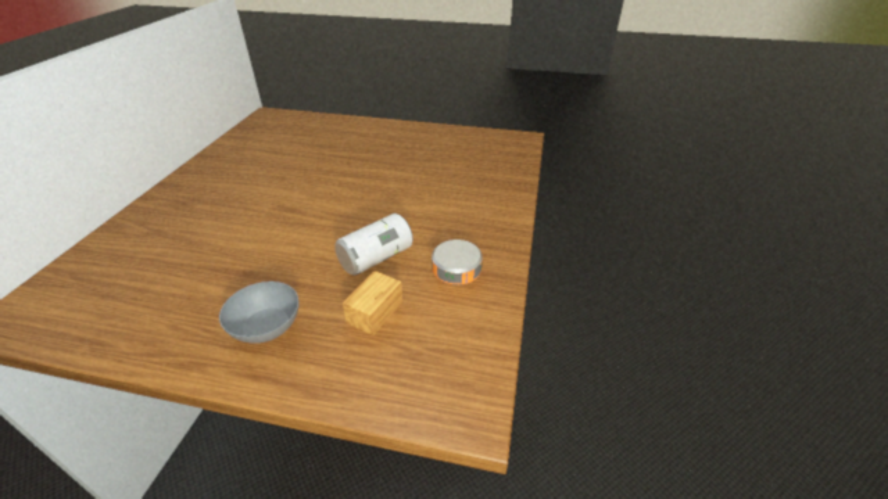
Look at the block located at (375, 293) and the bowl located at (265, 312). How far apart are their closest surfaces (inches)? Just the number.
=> 2.6
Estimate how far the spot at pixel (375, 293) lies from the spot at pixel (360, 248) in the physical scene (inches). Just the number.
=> 3.8
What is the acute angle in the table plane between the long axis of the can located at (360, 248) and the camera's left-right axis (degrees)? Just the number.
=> 41
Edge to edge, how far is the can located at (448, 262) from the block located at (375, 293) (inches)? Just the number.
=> 2.9
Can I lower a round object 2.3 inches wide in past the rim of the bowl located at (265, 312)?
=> yes
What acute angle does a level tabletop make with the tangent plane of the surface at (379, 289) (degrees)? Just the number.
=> 1
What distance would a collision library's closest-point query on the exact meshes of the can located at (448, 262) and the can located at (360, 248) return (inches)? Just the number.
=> 1.8
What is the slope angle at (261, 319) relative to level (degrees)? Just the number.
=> 1
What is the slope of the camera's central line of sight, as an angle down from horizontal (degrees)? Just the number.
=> 39
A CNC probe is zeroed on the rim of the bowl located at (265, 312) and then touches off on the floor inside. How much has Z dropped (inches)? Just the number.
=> 1.4
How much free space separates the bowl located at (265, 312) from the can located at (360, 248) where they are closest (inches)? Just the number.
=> 3.9
